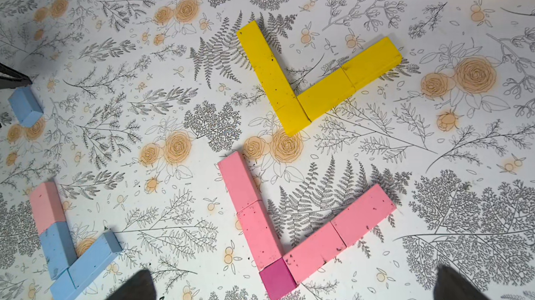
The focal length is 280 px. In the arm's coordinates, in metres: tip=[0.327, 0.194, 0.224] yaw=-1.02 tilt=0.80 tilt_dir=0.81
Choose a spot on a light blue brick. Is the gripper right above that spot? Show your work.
Light blue brick: pixel (56, 239)
Spot straight below the gripper: (345, 241)
Offset right in the image ≈ -0.368 m
Offset up in the image ≈ -0.009 m
Image right, in the arm's axes = (cos(yaw), sin(yaw)) = (cos(-1.02), sin(-1.02)) = (0.523, -0.852)
Image up, in the arm's axes = (-sin(yaw), cos(yaw)) = (0.852, 0.523)
Move = offset right × image right + offset up × image up = -0.368 × (0.523, -0.852) + (-0.009) × (0.852, 0.523) = (-0.200, 0.309) m
Goal = tip + move = (0.327, 0.194) + (-0.200, 0.309) = (0.127, 0.503) m
Distance to move = √((-0.200)² + 0.309²) = 0.368 m
Lined up (within 0.02 m)? 0.368 ≥ 0.02, so no
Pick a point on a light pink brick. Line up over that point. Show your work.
Light pink brick: pixel (258, 228)
Spot straight below the gripper: (345, 241)
Offset right in the image ≈ -0.092 m
Offset up in the image ≈ 0.009 m
Image right, in the arm's axes = (cos(yaw), sin(yaw)) = (cos(-1.02), sin(-1.02)) = (0.523, -0.852)
Image up, in the arm's axes = (-sin(yaw), cos(yaw)) = (0.852, 0.523)
Move = offset right × image right + offset up × image up = -0.092 × (0.523, -0.852) + 0.009 × (0.852, 0.523) = (-0.040, 0.083) m
Goal = tip + move = (0.327, 0.194) + (-0.040, 0.083) = (0.287, 0.277) m
Distance to move = √((-0.040)² + 0.083²) = 0.092 m
Lined up to begin with (within 0.02 m)? 0.092 ≥ 0.02, so no
